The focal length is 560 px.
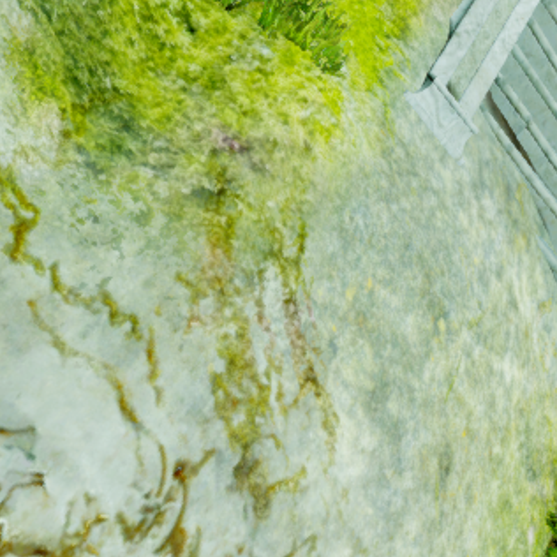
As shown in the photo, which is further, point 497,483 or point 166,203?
point 497,483

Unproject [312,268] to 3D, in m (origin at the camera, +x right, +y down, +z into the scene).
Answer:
(0.17, -0.03, 2.89)

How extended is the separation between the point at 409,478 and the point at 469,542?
83 centimetres

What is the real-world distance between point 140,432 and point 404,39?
11.2ft

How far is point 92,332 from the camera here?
2.17 meters

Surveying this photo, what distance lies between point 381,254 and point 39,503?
2.17 m

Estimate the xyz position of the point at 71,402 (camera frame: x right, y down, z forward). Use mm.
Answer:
(-771, 471, 2051)

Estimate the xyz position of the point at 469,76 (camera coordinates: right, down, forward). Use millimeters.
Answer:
(1459, -1496, 4576)

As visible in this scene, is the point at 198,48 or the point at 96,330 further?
the point at 198,48

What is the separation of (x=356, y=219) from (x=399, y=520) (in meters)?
1.66

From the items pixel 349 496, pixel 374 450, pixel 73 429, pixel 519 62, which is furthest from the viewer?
pixel 519 62

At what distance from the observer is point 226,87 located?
289 centimetres

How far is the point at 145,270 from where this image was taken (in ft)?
7.73

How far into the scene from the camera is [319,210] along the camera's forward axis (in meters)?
3.00

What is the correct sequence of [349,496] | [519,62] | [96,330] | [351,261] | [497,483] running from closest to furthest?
[96,330], [349,496], [351,261], [497,483], [519,62]

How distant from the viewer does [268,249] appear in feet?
8.97

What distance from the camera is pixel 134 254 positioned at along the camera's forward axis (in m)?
2.36

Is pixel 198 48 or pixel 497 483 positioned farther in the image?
pixel 497 483

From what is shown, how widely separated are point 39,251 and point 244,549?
1.46m

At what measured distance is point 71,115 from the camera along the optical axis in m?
2.40

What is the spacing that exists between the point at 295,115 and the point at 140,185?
0.98 metres

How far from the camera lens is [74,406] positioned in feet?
6.73

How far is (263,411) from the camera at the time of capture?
97.6 inches
